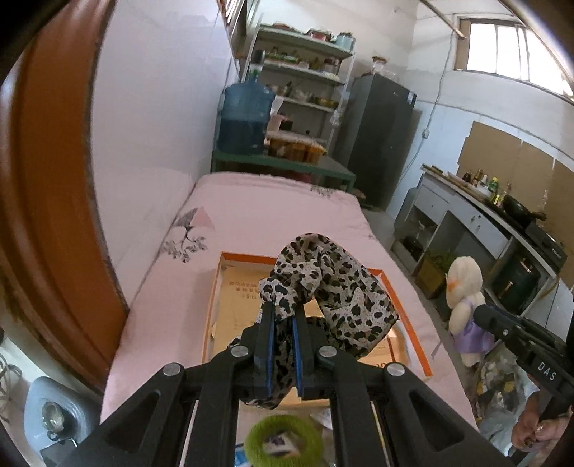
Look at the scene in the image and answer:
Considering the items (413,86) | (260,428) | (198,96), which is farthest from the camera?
(413,86)

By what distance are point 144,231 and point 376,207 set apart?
2558 mm

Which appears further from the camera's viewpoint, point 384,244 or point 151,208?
point 384,244

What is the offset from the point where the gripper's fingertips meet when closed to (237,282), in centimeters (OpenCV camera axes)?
(-7.3, 1.4, 20.4)

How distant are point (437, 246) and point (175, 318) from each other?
5.195 feet

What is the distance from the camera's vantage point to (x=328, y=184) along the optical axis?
7.386ft

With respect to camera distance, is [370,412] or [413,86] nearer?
[370,412]

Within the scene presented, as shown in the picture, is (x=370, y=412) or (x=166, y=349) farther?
(x=166, y=349)

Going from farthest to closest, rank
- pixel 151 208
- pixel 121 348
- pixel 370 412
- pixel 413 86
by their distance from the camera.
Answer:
pixel 413 86 > pixel 151 208 > pixel 121 348 > pixel 370 412

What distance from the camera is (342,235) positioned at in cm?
54.5

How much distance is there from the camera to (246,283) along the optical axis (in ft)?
1.110

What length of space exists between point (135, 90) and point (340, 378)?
0.323 meters

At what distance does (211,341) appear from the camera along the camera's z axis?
24.1 centimetres

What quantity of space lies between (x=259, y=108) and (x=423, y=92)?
2.084 m

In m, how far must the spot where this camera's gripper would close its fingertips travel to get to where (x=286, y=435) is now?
0.152

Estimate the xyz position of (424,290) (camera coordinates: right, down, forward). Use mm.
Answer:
(969, 275, 1288)

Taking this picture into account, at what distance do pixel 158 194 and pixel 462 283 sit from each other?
454 millimetres

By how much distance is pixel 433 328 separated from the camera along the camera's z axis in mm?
339

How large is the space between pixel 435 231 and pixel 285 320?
4.947 ft

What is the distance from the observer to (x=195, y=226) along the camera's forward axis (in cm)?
44.0

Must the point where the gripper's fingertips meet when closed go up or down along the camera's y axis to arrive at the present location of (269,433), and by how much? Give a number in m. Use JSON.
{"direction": "down", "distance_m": 0.145}

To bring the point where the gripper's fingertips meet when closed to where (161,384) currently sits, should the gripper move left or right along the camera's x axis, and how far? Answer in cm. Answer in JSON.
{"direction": "left", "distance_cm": 3.9}

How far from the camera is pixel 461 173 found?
136.2cm

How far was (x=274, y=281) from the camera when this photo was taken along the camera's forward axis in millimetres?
120

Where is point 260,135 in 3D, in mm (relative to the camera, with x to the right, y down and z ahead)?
(-126, -621, 1064)

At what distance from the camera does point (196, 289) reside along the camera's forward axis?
12.06 inches

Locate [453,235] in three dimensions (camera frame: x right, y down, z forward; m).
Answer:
(1.199, -0.113, 1.224)
